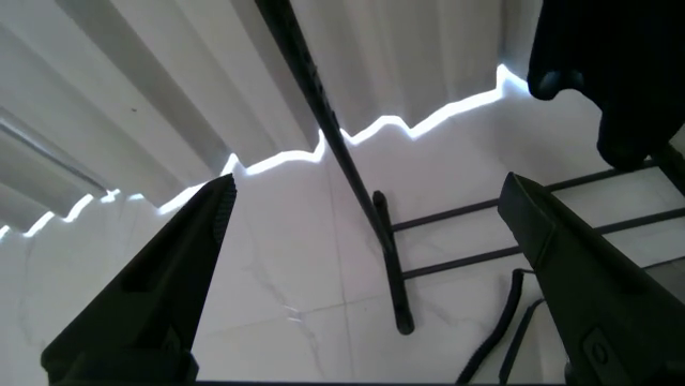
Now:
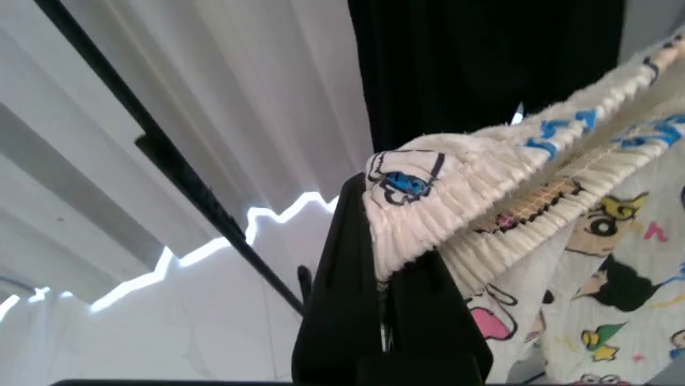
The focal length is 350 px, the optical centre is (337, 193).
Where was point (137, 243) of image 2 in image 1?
[205, 146]
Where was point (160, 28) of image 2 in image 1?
out of view
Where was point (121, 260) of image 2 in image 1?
[188, 162]
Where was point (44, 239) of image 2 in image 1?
[114, 135]
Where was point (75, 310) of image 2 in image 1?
[143, 213]
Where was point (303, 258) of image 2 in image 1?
[378, 185]
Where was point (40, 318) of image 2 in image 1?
[110, 219]
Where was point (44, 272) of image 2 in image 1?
[117, 172]
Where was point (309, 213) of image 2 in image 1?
[386, 137]
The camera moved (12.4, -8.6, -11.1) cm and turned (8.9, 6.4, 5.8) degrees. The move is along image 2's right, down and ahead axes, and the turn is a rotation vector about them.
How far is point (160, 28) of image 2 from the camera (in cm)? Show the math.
Match in image 1: out of view, so can't triangulate
Depth by eye ≈ 80.3 cm
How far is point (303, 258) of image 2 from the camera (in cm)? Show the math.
Match in image 1: (378, 185)
Lens distortion: small
Without the rotation = (378, 185) rotated by (-8.9, -6.4, -5.8) degrees = (341, 237)
Shift in x = 341 - 303 = 38 px
Pixels from centre = 341 - 337 = 4 px
Depth = (focal length * move right - pixels from centre * move ahead) / shift = (350 * 12.4 - 4 * (-11.1)) / 38 = (4340 - (-44.4)) / 38 = 4384.4 / 38 = 115.4 cm
